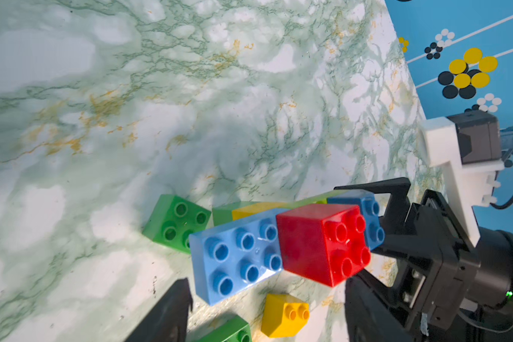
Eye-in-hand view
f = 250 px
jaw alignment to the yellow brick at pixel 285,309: 0.021 m right and 0.139 m down
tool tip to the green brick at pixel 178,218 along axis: 0.076 m
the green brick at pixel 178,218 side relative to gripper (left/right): left
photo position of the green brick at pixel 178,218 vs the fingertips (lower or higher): higher
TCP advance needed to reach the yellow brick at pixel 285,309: 0.082 m
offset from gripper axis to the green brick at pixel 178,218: 0.058 m left and 0.033 m down
